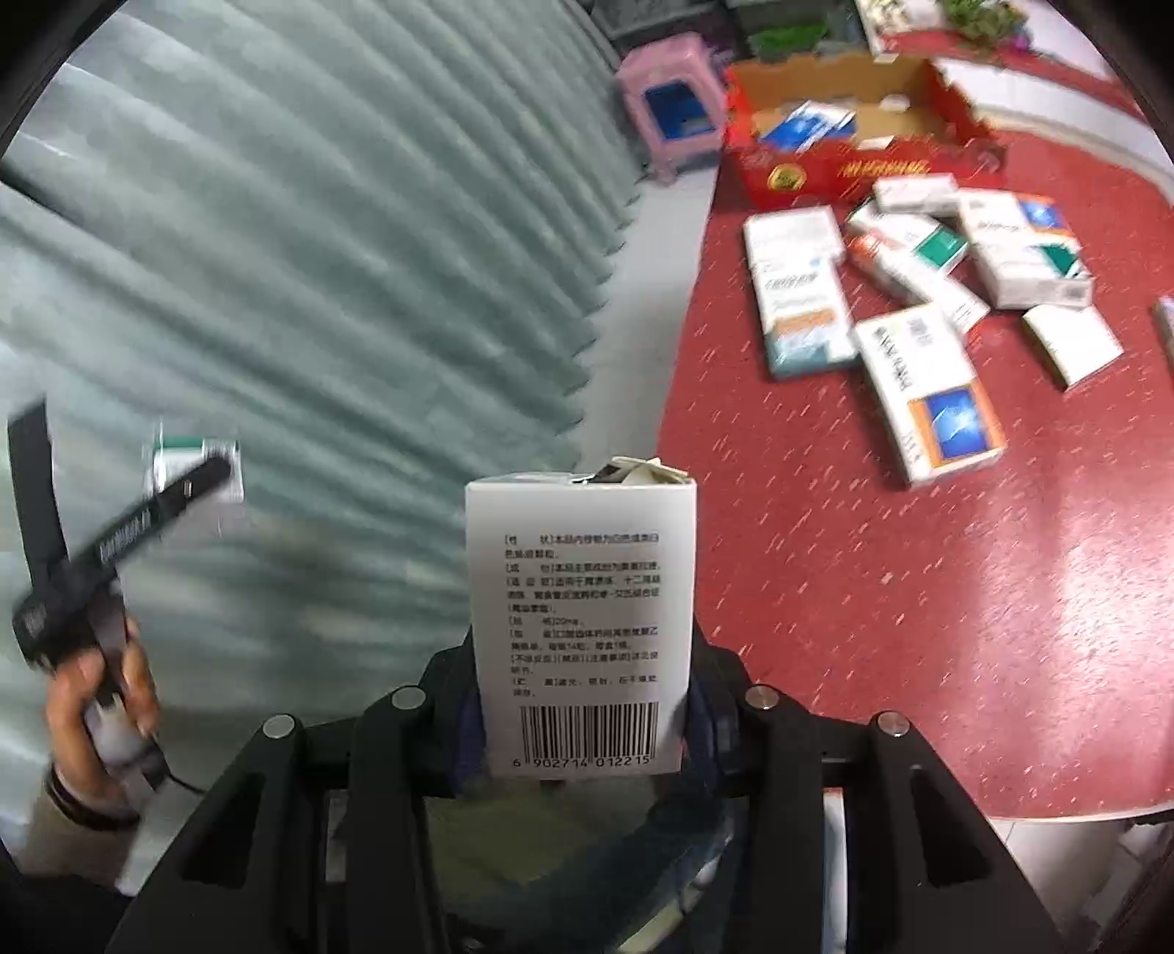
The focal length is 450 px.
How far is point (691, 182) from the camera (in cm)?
125.7
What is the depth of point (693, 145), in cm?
112.4
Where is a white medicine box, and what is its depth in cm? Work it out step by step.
Position in the image: (580, 572)
Edge pixels: (471, 623), (693, 617)
Size in pixels = √((693 - 471)² + (623 - 617)²) = 222 px
Physical size ≈ 4.6 cm
Distance = focal length × physical size / size in pixels = 450 × 4.6 / 222 = 9.3 cm
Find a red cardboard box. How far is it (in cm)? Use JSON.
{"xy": [843, 172], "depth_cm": 30.3}
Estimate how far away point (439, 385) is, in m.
0.779
